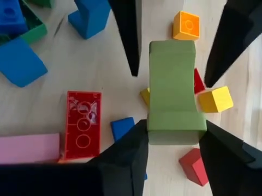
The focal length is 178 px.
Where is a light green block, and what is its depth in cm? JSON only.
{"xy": [172, 93], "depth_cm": 10.0}
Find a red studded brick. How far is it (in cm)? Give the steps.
Position in the image: (82, 126)
Edges: (80, 158), (85, 91)
Size in pixels = sqrt((85 - 80)**2 + (158 - 91)**2) = 67 px
Physical size ~ 6.4 cm
Depth = focal length * physical size / size in pixels = 178 * 6.4 / 67 = 17.0 cm
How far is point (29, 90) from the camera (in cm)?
17.6
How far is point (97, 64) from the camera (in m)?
0.21
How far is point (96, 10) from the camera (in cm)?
15.9
